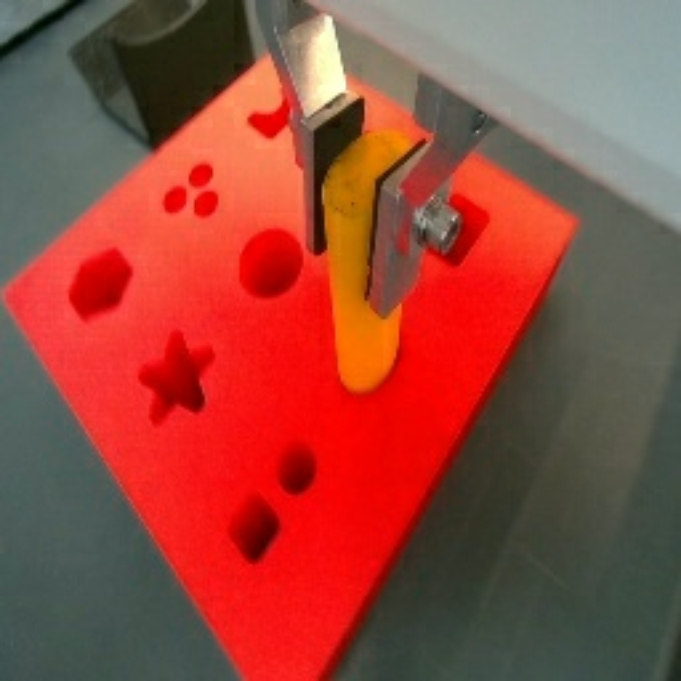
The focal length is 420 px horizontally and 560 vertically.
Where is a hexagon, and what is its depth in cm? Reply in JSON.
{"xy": [102, 280], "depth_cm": 23.8}
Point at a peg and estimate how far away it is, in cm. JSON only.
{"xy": [363, 288], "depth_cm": 14.5}
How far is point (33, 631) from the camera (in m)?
0.20
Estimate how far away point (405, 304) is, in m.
0.20
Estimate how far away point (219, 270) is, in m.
0.22
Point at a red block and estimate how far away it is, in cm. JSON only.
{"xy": [160, 493], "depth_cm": 17.5}
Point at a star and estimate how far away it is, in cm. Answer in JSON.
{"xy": [176, 373], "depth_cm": 21.0}
